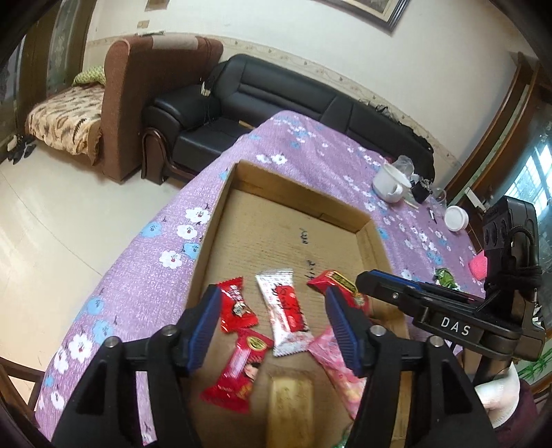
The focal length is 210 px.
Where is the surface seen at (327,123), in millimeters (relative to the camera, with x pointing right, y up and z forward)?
(365, 742, 1261)

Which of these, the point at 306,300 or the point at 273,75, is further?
the point at 273,75

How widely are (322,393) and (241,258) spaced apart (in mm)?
143

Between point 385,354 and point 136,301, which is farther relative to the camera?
point 136,301

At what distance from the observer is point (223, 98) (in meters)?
1.196

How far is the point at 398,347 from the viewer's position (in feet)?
0.197

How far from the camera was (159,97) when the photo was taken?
885 mm

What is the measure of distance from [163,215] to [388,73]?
1.798 m

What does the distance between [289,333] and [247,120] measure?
1391mm

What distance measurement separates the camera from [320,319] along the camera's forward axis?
185 millimetres

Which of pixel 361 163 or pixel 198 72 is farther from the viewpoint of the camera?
pixel 198 72

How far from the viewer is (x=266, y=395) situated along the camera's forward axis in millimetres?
124

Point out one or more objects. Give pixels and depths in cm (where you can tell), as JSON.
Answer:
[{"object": "cardboard box", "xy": [220, 214]}, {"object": "red candy", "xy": [238, 306], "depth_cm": 14.9}]

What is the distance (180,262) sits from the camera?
0.555ft

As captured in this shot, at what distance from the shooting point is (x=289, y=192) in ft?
0.846

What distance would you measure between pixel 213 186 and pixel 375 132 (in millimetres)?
1448

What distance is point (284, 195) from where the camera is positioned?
0.261 metres

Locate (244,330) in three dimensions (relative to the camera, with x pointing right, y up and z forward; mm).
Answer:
(-22, -72, 146)
